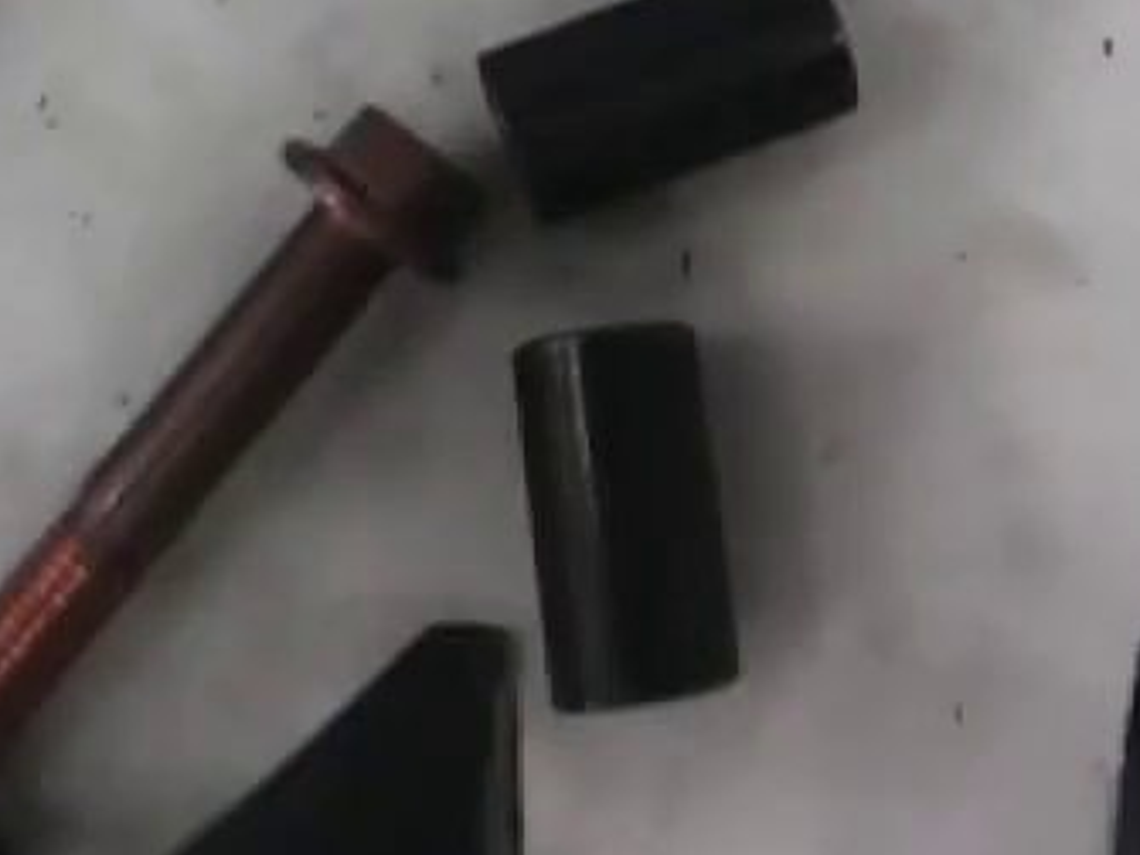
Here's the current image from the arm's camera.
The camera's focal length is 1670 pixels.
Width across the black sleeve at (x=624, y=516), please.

Around 0.7 in, I'd say.

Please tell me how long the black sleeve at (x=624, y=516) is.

around 1.3 in

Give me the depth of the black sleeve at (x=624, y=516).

I'd say 6.1 in.

